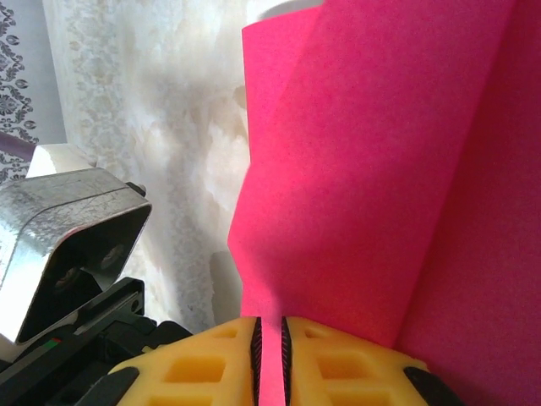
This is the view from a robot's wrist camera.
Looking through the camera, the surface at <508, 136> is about 5 centimetres away.
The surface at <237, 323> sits 8 centimetres from the camera.
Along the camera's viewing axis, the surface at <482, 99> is 5 centimetres out.
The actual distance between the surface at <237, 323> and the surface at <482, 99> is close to 7 centimetres.
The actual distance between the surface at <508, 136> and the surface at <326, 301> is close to 5 centimetres.
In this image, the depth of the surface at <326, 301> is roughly 8 centimetres.
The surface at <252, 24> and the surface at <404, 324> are 8 centimetres apart.
